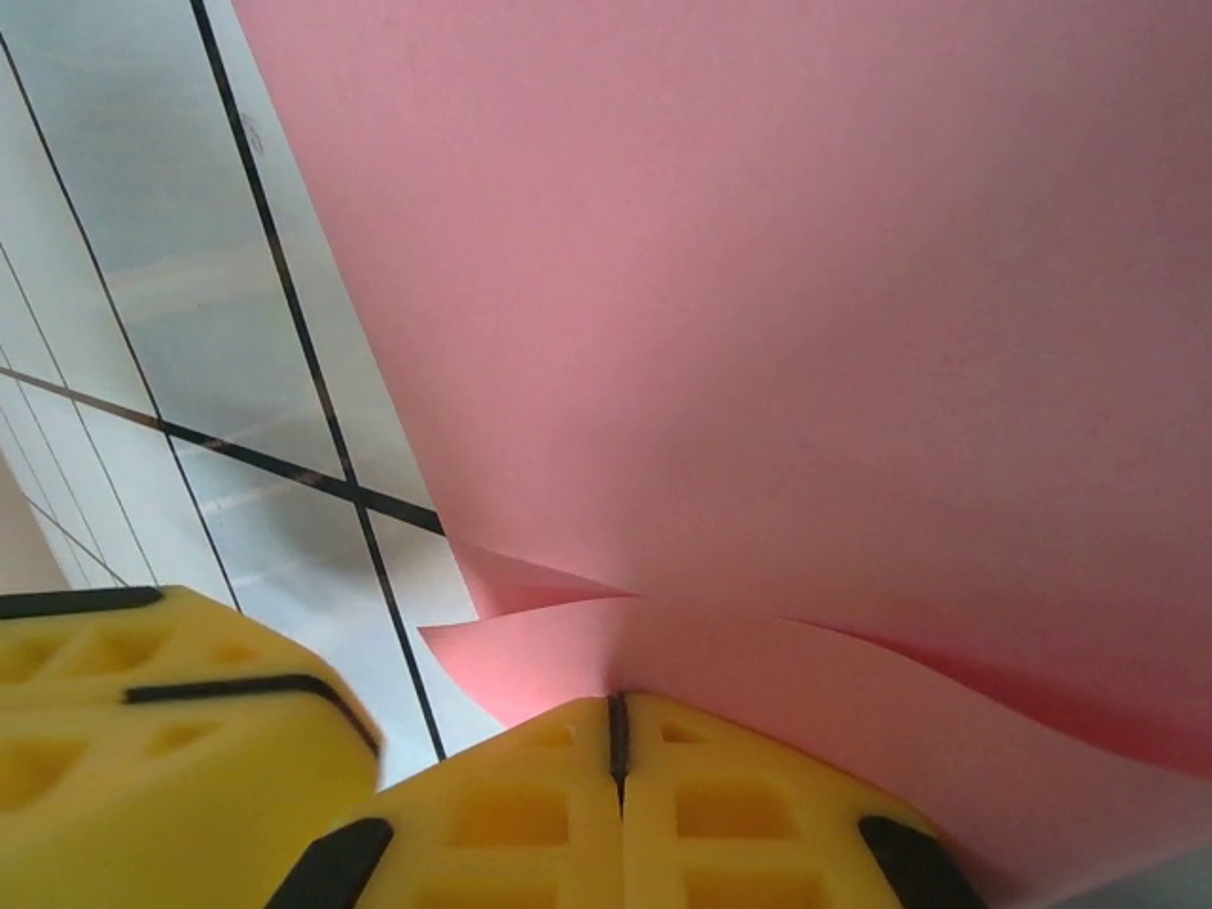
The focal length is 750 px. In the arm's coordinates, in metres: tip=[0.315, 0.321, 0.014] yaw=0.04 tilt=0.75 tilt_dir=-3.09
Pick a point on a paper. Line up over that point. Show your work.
Paper: pixel (796, 339)
Where the gripper would land: (633, 728)
Error right in the image ≈ 0.018 m
Error up in the image ≈ 0.054 m
Image right, in the arm's axes = (cos(yaw), sin(yaw)) = (cos(0.04), sin(0.04)) = (0.999, 0.040)
Image up, in the arm's axes = (-sin(yaw), cos(yaw)) = (-0.040, 0.999)
Move = error right × image right + error up × image up = 0.018 × (0.999, 0.040) + 0.054 × (-0.040, 0.999) = (0.016, 0.055) m
Target = tip + move = (0.315, 0.321) + (0.016, 0.055) = (0.331, 0.376) m
Distance to move = √(0.016² + 0.055²) = 0.057 m
Lined up before the move (within 0.02 m)? 0.057 ≥ 0.02, so no
